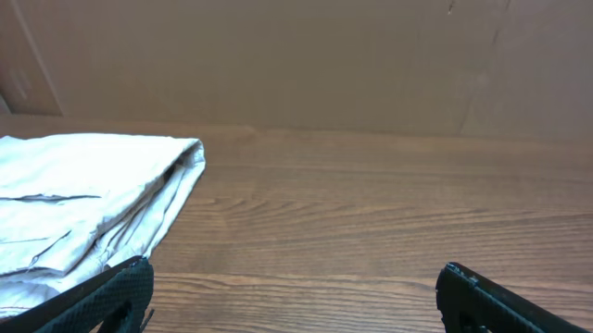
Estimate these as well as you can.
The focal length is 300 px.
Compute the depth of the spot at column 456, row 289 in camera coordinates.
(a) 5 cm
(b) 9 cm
b
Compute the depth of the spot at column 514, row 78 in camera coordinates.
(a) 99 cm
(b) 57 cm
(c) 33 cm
b
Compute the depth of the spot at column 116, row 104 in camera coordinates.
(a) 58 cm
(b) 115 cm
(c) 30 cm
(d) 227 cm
a
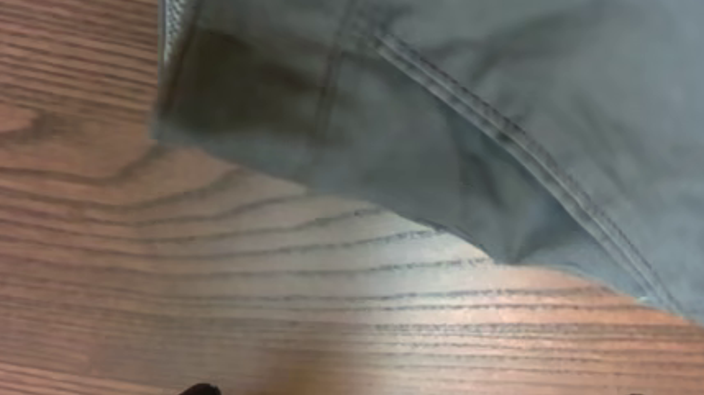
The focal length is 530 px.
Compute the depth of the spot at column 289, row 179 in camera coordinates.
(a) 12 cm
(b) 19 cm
b
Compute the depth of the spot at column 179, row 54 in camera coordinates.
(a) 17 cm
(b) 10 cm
a
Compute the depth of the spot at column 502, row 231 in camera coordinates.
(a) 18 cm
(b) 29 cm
a
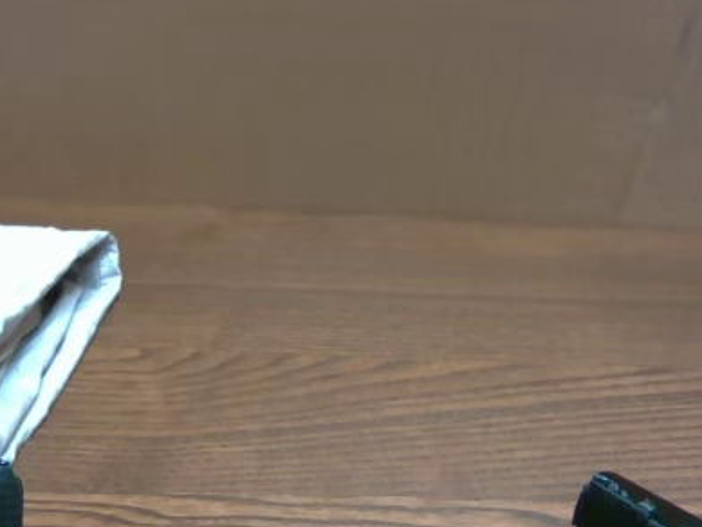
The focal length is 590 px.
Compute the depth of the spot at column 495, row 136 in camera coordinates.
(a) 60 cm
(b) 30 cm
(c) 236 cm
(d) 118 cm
a
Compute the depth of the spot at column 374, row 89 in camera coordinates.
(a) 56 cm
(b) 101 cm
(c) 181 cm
a
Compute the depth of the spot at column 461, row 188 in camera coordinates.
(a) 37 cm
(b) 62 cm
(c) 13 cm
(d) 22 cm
b
